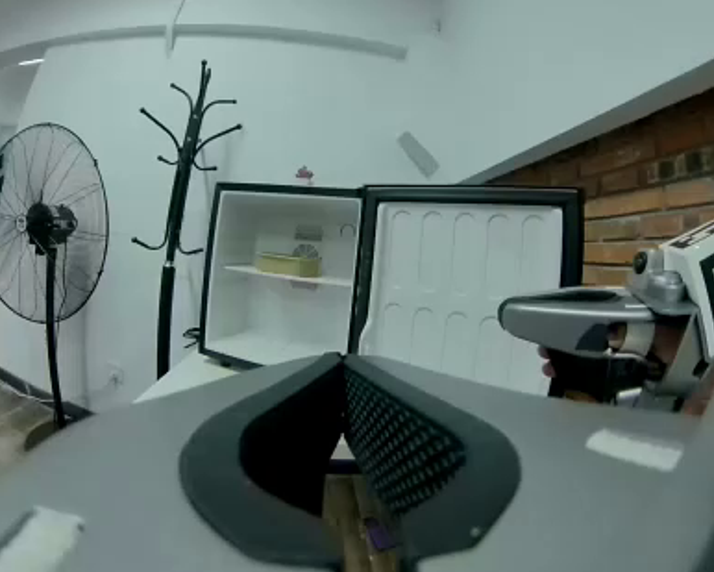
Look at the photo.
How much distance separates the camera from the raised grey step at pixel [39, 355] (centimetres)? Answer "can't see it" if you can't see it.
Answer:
can't see it
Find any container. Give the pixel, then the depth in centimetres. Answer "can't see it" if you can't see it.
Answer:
[291, 261], 67.3 cm
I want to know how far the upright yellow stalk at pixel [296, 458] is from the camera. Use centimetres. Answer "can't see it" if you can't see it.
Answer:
can't see it
